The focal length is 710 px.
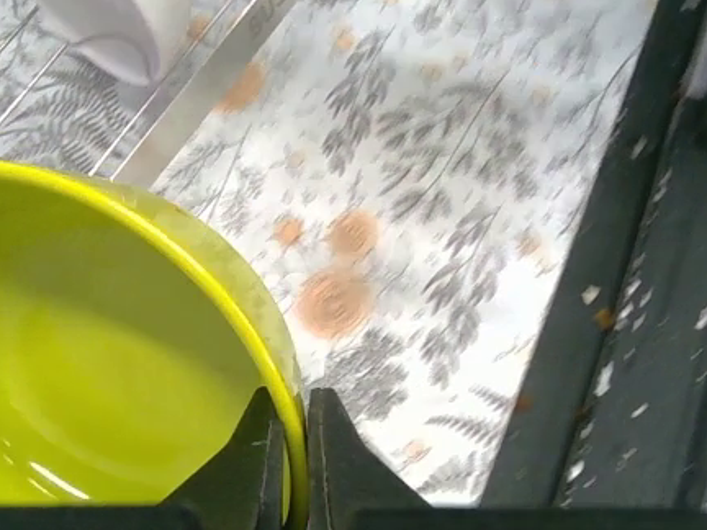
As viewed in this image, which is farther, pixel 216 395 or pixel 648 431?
pixel 648 431

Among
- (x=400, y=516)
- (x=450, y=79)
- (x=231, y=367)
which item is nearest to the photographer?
(x=400, y=516)

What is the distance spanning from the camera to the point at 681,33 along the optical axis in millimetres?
438

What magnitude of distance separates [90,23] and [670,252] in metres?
0.349

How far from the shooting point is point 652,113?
419 millimetres

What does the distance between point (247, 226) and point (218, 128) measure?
75mm

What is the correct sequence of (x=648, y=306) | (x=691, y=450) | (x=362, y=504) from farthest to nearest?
(x=648, y=306), (x=691, y=450), (x=362, y=504)

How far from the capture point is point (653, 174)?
0.401 m

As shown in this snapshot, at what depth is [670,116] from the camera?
1.369 feet

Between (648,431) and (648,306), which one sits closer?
(648,431)

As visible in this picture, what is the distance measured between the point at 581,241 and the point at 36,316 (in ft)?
0.989

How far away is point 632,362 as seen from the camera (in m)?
0.355

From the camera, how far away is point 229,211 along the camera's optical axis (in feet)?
1.393

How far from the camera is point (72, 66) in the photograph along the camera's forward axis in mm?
491

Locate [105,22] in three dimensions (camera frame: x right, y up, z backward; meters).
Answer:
(-0.142, 0.138, -0.401)

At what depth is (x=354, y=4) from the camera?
474mm

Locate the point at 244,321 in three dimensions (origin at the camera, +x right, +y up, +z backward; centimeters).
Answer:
(-1.8, -0.9, -11.3)

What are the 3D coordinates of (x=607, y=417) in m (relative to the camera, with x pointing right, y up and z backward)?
(0.124, -0.075, -0.346)

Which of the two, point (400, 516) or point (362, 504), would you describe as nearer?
point (400, 516)

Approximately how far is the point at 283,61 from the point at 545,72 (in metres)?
0.164

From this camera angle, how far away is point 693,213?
0.381 m

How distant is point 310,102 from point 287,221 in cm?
8.4

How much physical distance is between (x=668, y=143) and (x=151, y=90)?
1.055 feet
